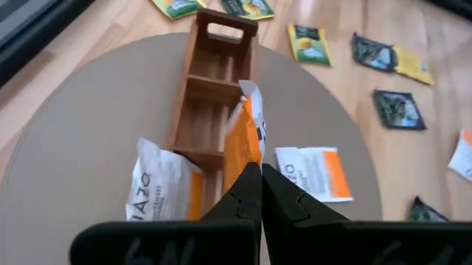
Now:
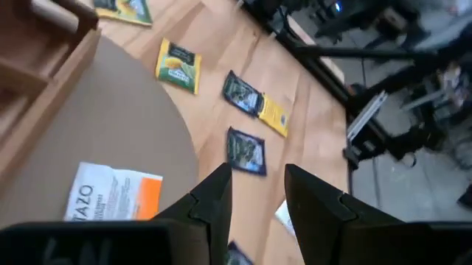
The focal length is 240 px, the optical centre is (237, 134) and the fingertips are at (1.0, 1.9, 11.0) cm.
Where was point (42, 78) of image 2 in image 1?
[235, 85]
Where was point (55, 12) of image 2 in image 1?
[223, 33]
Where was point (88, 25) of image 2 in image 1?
[250, 34]
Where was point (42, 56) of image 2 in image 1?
[220, 72]
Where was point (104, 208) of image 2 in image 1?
[306, 181]
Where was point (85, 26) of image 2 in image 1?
[247, 35]
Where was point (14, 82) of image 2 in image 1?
[219, 94]
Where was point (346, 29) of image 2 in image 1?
out of view
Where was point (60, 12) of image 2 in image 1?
[227, 32]
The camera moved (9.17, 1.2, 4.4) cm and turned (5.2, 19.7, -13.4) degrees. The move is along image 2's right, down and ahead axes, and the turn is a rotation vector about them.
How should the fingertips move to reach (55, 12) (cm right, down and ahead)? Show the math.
Same point in image 1: (223, 33)
Lens distortion: small
Corrected for the turn = (223, 33) rotated by (-5.2, -19.7, 13.4) degrees = (161, 42)
Parallax in x = 161 - 55 = 106 px
Pixels from centre = 161 - 237 = -76 px
Depth = (focal length * move right - pixels from centre * move ahead) / parallax = (240 * 9.17 - (-76) * 4.4) / 106 = (2200.8 - (-334.4)) / 106 = 2535.2 / 106 = 23.9 cm
Right of the camera: about -18.4 cm
Down from the camera: about -12.4 cm
From the fingertips = (right, down, depth) - fingertips = (-18.4, -12.4, 23.9) - (1.0, 1.9, 11.0) = (-19.4, -14.3, 12.9) cm
Would the fingertips close on that exact spot? no
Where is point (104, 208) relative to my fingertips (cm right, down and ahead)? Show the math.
Same point in image 1: (306, 181)
Lens distortion: small
Corrected for the turn = (306, 181) rotated by (-5.2, -19.7, 13.4) degrees = (208, 207)
Parallax in x = 208 - 104 = 104 px
Pixels from centre = 208 - 237 = -29 px
Depth = (focal length * move right - pixels from centre * move ahead) / parallax = (240 * 9.17 - (-29) * 4.4) / 104 = (2200.8 - (-127.6)) / 104 = 2328.4 / 104 = 22.4 cm
Right of the camera: about -12.7 cm
Down from the camera: about 7.0 cm
From the fingertips = (right, down, depth) - fingertips = (-12.7, 7.0, 22.4) - (1.0, 1.9, 11.0) = (-13.7, 5.1, 11.4) cm
Would the fingertips close on that exact spot? no
